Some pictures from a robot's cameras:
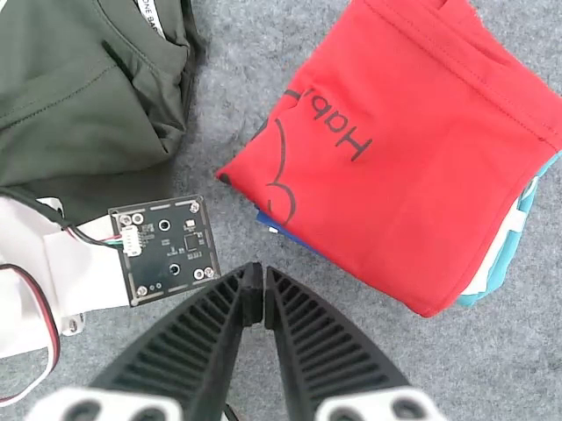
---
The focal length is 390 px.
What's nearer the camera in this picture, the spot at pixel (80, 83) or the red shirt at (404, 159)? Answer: red shirt at (404, 159)
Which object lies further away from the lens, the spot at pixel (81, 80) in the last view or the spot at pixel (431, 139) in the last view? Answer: spot at pixel (81, 80) in the last view
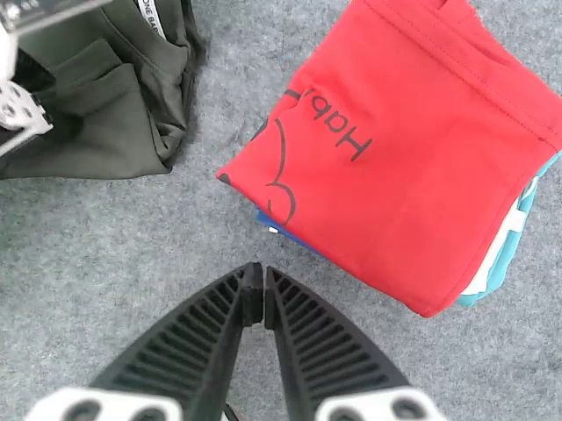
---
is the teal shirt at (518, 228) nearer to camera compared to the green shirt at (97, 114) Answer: Yes.
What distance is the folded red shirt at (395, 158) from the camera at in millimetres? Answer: 229
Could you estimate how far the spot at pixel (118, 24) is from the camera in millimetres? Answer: 247
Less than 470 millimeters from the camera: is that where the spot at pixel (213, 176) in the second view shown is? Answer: Yes.
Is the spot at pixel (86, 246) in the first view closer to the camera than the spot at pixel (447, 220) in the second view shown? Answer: Yes.
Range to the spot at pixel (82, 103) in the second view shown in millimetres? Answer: 255
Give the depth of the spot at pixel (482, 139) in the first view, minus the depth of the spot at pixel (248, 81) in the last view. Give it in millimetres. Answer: -55
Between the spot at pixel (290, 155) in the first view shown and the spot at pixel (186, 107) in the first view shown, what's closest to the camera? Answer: spot at pixel (290, 155) in the first view shown
